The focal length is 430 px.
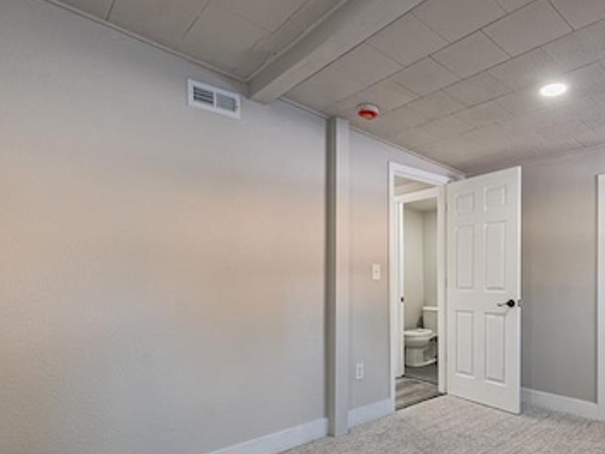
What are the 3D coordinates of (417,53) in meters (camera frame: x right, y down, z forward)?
(0.61, -0.89, 2.21)

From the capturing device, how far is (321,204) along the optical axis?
3158mm

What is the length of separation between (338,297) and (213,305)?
36.0 inches

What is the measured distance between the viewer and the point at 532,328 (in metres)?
3.54

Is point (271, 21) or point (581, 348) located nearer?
point (271, 21)

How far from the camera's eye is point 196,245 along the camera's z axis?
2582mm

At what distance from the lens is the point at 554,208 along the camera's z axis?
11.4ft

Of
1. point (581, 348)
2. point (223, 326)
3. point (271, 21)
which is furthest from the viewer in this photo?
point (581, 348)

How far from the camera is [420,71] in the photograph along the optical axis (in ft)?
7.79

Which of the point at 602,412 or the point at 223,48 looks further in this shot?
the point at 602,412

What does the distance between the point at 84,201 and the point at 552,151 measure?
11.2 ft

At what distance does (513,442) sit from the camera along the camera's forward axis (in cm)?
264

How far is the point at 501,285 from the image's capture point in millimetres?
3429

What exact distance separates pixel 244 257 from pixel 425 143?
71.8 inches

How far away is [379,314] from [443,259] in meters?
1.04

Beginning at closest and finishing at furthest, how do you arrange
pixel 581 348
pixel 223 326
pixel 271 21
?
pixel 271 21
pixel 223 326
pixel 581 348

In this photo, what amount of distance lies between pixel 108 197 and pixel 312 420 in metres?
1.90

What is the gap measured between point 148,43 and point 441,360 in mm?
3469

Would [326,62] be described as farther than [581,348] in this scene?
No

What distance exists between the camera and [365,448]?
273cm

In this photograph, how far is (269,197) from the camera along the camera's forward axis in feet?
9.53

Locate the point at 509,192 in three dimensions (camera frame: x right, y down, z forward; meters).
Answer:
(1.79, -0.29, 3.44)

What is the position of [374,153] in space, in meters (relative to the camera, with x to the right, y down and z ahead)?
(0.62, -0.60, 3.53)
